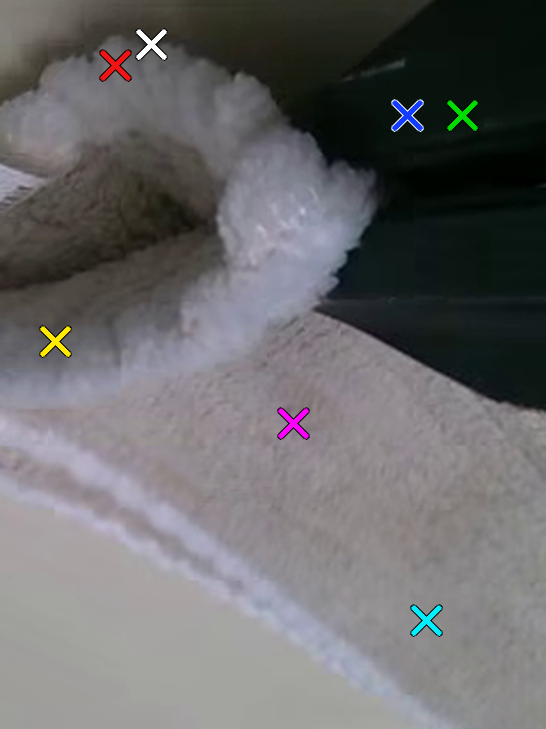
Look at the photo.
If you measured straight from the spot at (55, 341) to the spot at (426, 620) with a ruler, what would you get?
about 0.104 m
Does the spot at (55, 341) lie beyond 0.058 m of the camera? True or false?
true
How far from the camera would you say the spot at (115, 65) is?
about 0.086 m
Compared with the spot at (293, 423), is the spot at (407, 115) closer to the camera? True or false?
true
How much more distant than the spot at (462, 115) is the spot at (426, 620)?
about 0.109 m
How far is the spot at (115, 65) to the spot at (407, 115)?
about 0.035 m
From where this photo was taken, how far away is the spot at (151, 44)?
about 0.088 m
